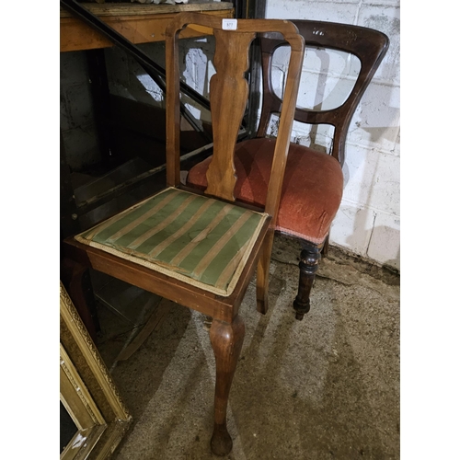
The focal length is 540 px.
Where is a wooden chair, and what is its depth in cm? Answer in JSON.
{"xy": [202, 223], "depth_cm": 130.6}
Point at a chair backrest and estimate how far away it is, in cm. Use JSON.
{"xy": [230, 97], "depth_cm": 130.5}
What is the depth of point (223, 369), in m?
1.188
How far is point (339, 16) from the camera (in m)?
1.651
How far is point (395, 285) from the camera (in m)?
1.888
